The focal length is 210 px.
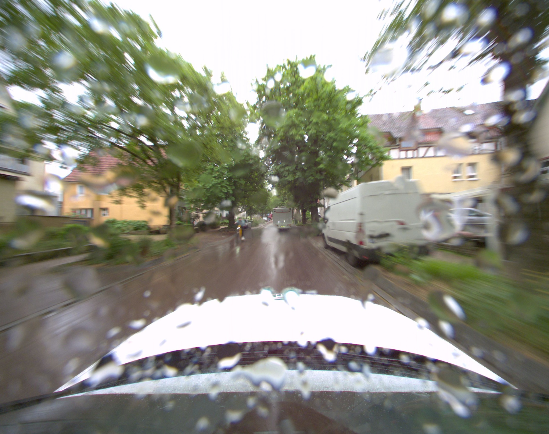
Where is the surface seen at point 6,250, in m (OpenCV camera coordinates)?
(-8.69, 1.09, 6.57)

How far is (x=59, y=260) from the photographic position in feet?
24.3

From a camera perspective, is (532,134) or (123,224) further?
(123,224)

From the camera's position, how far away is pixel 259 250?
377 inches

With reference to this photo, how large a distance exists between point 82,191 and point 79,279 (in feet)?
76.3

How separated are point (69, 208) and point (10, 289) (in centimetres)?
2362

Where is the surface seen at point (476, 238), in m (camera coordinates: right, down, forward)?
(8.79, 0.99, 9.11)

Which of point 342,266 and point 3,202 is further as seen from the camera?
point 3,202

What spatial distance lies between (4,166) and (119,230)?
7.83 meters

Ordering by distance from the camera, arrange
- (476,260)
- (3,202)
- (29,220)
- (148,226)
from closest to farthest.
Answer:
(476,260) → (3,202) → (29,220) → (148,226)

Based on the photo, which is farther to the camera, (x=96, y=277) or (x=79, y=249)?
(x=79, y=249)

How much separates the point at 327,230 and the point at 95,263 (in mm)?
8373

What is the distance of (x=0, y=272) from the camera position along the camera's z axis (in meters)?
5.99

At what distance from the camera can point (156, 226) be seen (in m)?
21.3

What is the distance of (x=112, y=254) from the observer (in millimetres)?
6412

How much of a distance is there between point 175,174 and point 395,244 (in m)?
11.0

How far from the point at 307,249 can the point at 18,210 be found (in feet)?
45.7

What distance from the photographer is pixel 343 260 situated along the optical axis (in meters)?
7.14

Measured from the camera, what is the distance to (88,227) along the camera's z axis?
43.9 feet

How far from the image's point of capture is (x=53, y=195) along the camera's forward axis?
1350cm

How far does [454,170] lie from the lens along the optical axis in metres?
15.8

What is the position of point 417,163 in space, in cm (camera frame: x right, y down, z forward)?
(1085, -399, 1604)

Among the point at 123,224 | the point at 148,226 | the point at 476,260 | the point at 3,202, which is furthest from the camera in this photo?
the point at 148,226
